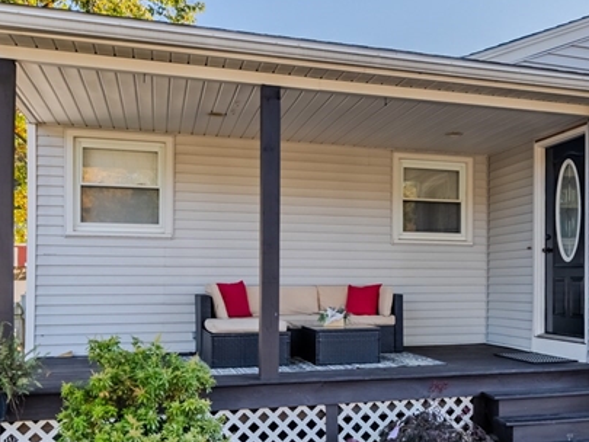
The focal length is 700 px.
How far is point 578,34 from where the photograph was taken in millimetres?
6601

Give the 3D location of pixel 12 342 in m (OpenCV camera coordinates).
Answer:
(-1.83, 0.83, 4.98)

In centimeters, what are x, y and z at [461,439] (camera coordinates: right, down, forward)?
(123, 161, 489)

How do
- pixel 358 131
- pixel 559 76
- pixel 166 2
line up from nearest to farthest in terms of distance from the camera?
pixel 559 76
pixel 358 131
pixel 166 2

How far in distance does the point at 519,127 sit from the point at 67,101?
4.07 metres

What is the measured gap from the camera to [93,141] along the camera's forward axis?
294 inches

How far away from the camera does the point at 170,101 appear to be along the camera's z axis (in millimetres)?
6356

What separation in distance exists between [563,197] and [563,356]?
1.63m

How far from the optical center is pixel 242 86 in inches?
227

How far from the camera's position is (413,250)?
793 centimetres

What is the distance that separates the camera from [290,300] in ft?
24.7

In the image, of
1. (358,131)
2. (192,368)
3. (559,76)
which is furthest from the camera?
(358,131)

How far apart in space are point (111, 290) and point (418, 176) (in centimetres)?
351

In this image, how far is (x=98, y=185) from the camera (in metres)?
7.44

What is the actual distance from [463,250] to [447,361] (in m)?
1.96

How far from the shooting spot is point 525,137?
7.13 meters

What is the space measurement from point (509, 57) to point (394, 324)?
2.85m

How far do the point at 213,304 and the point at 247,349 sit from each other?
0.88m

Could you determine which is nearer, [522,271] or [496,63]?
[496,63]

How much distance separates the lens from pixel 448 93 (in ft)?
19.1

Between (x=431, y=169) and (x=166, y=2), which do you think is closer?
(x=431, y=169)

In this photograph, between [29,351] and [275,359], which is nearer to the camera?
[275,359]

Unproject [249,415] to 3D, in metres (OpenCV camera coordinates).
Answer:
(-0.34, 1.58, 5.66)
